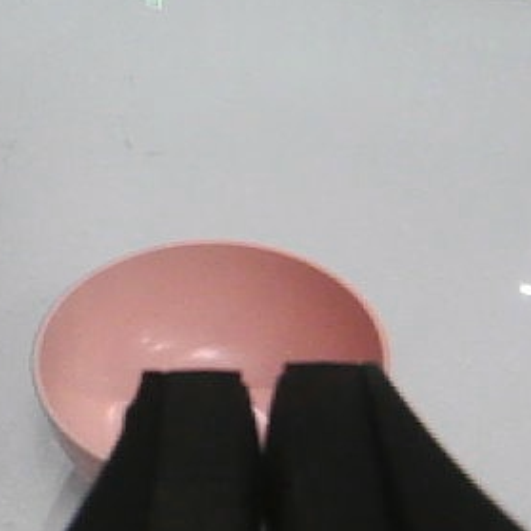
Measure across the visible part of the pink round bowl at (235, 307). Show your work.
True size ≈ 13.5 cm
Opposite edges: (36, 386), (359, 297)
Size in the image = √((359 − 36)² + (386 − 297)²) = 335 px
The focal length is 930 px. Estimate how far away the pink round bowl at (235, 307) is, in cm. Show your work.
Depth = focal length × true size ÷ size in the image = 930 × 13.5 ÷ 335 = 37.5 cm
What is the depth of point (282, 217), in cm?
53.8
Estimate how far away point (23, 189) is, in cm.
55.3
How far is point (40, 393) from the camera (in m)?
0.329
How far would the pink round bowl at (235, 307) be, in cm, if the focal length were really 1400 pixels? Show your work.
Depth = focal length × true size ÷ size in the image = 1400 × 13.5 ÷ 335 = 56.4 cm
